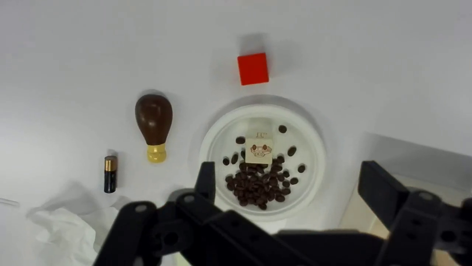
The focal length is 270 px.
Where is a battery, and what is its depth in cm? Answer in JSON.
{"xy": [110, 174], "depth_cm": 34.4}
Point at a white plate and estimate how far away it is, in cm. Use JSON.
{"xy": [318, 158], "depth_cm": 31.4}
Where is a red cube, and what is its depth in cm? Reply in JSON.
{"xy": [253, 69], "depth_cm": 27.1}
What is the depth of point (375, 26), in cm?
27.6
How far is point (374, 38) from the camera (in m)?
0.280
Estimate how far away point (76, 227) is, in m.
0.376
